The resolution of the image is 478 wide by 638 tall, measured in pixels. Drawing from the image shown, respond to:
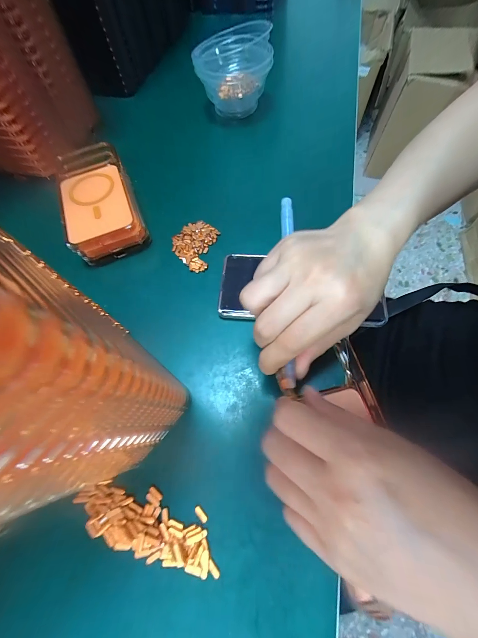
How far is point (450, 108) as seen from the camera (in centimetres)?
24.1

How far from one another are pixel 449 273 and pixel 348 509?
56.85 inches

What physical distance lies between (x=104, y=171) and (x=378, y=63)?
1790mm

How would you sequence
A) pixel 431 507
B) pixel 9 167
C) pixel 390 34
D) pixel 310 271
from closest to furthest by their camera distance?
pixel 431 507
pixel 310 271
pixel 9 167
pixel 390 34

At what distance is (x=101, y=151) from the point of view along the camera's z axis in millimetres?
342

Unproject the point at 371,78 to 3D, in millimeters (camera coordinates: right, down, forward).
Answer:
(730, -1322, 1402)

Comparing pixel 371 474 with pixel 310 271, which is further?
pixel 310 271

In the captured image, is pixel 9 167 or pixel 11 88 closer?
pixel 11 88

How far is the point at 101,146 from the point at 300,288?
0.352 meters

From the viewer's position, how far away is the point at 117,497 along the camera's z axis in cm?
19.8

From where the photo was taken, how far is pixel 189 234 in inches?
12.01

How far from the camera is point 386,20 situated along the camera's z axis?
1671 millimetres

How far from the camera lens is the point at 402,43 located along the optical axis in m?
1.627

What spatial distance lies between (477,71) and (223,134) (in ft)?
5.387

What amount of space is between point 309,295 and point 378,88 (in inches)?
80.84

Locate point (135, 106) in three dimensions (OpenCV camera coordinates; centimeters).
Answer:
(-18.2, -37.5, 45.0)

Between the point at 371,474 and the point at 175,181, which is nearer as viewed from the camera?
the point at 371,474

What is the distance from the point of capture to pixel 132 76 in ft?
1.407

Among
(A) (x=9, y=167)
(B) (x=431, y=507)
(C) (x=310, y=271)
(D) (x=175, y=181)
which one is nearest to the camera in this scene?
(B) (x=431, y=507)

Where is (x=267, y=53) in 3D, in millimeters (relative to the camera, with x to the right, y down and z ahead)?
(42, -391, 375)

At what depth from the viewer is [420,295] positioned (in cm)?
38.2

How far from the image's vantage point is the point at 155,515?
0.191 m

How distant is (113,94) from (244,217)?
329 mm
